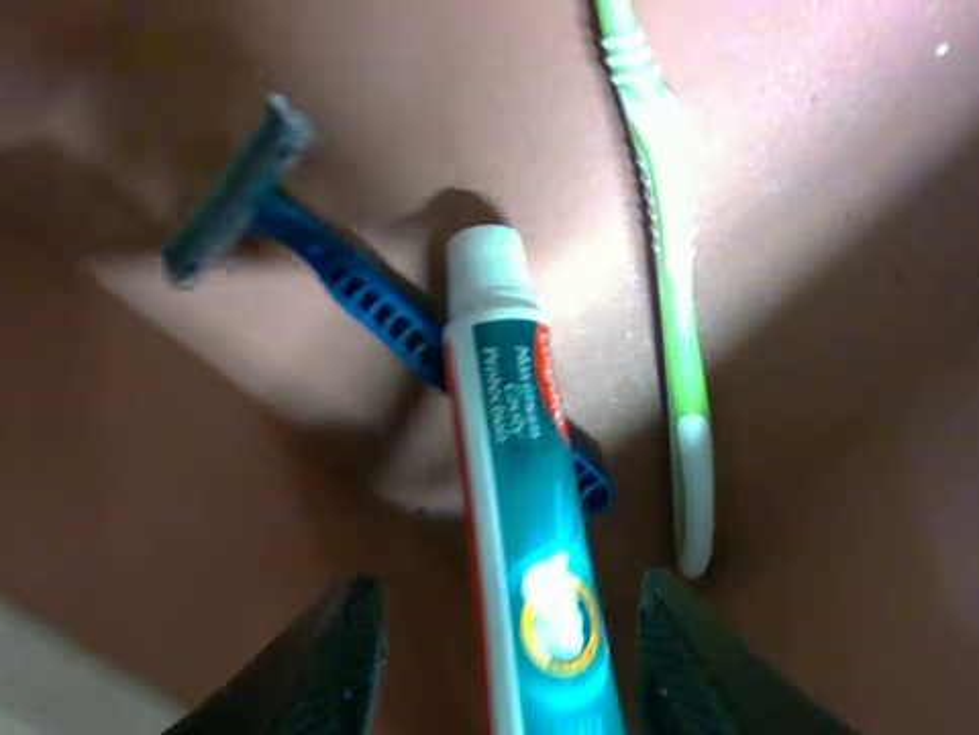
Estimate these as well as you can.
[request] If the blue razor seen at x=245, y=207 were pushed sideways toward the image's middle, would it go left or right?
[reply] Right.
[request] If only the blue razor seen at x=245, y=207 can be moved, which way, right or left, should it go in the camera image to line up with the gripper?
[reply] Right.
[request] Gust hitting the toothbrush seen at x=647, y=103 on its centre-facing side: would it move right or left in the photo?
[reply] Right.
